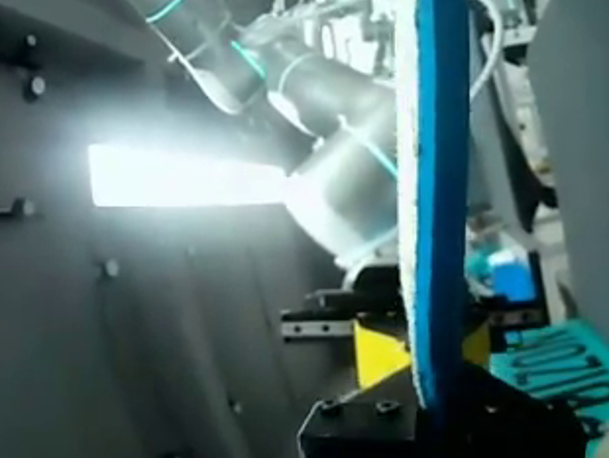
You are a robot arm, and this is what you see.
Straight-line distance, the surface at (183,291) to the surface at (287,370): two hundred twenty-three centimetres.
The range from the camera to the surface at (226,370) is three hundred ninety-five centimetres.
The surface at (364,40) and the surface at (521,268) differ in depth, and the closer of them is the surface at (521,268).
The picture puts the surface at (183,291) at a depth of three hundred twenty-four centimetres.
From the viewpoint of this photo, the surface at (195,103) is four hundred sixteen centimetres away.
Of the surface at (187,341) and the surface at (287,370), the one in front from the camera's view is the surface at (187,341).
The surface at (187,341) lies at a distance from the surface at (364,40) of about two hundred fifty-five centimetres.
